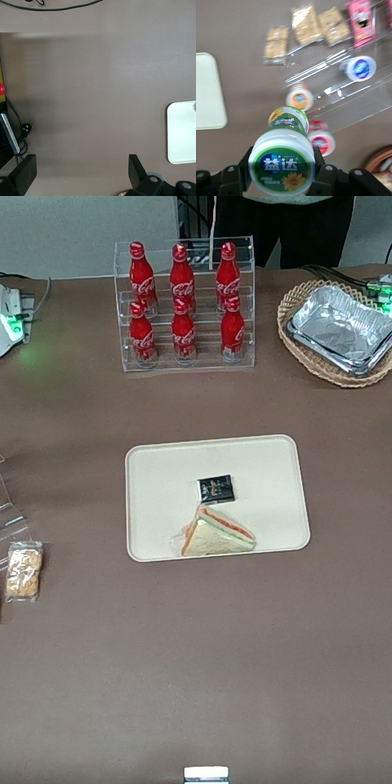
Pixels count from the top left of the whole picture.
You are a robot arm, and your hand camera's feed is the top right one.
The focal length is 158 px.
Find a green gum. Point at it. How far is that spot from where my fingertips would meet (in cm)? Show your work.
Where the fingertips would meet: at (285, 152), depth ≈ 15.5 cm
Green gum: at (282, 161), depth ≈ 11.9 cm
Ahead = object depth - fingertip depth = 11.9 - 15.5 = -3.6 cm
Right of the fingertips ≈ 0.0 cm
Down from the fingertips ≈ -0.5 cm
Distance = sqrt(ahead^2 + right^2 + down^2) = sqrt((-3.6)^2 + 0.0^2 + (-0.5)^2) = 3.6 cm
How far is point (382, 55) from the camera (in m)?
0.496
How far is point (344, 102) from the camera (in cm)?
53.7
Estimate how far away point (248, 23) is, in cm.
48.4
